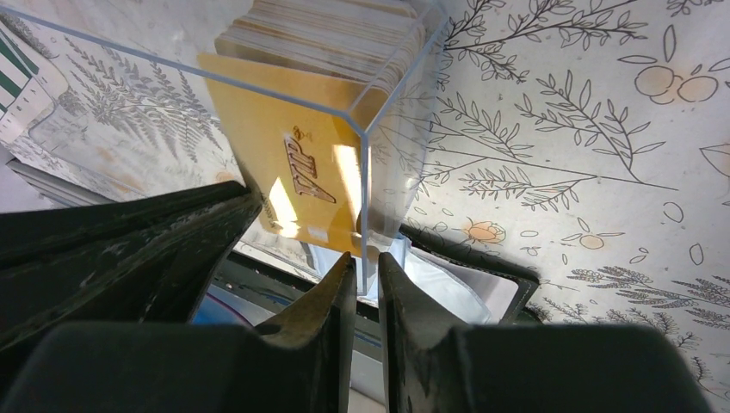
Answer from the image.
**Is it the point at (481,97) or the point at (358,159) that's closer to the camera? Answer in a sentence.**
The closer one is the point at (358,159).

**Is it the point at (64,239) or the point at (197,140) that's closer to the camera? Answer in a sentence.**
The closer one is the point at (64,239).

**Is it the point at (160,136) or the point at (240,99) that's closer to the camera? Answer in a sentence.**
The closer one is the point at (240,99).

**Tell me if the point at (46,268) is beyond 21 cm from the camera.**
No.

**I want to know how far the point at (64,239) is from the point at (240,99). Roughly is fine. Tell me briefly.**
6 cm

